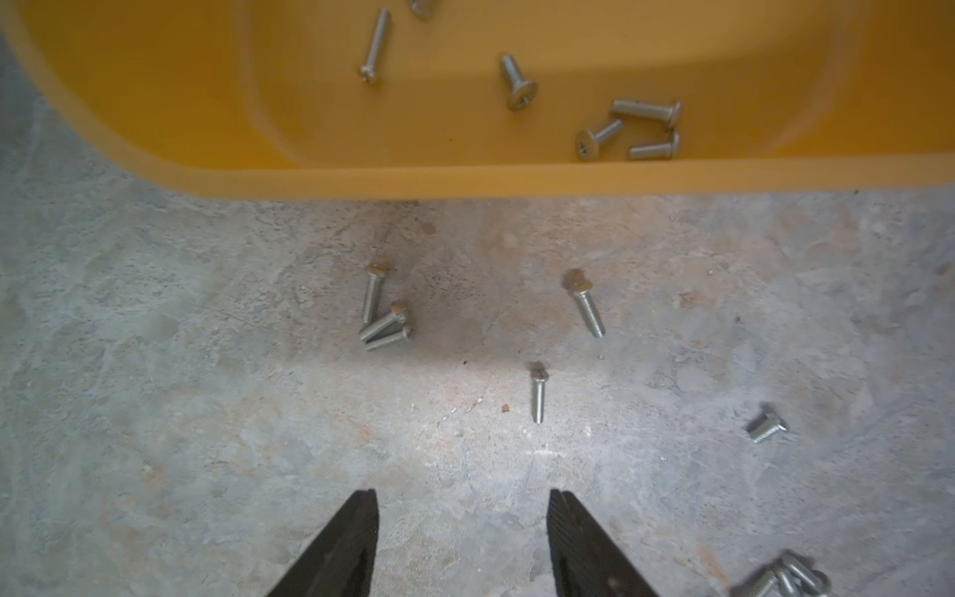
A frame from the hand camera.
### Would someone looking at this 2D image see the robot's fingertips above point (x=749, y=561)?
yes

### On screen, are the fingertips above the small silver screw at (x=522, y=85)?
no

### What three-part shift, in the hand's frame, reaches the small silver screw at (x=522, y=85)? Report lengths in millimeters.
19 mm to the right; 100 mm up; 72 mm forward

